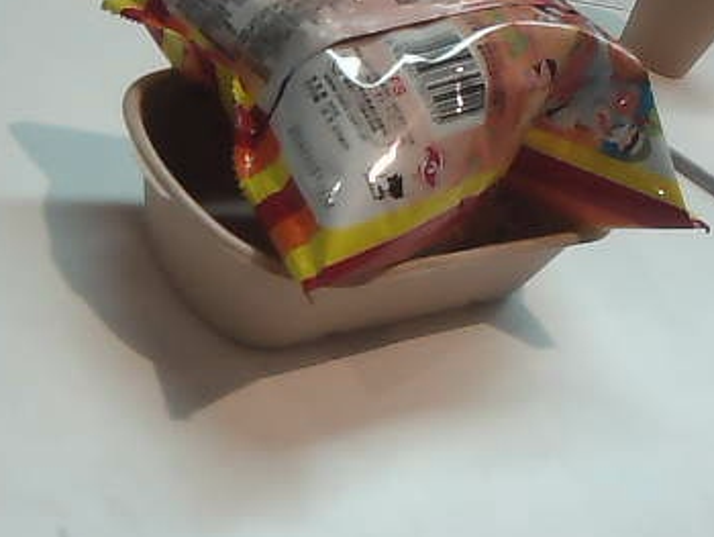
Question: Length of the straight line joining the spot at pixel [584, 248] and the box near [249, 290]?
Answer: 21.1 cm

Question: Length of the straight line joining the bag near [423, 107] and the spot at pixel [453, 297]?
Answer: 9.6 cm

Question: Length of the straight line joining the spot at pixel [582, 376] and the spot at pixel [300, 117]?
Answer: 16.3 cm

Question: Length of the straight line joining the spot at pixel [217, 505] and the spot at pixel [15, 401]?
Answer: 6.3 cm

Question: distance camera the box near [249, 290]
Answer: 27.0 cm

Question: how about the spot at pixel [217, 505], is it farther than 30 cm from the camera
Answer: nope

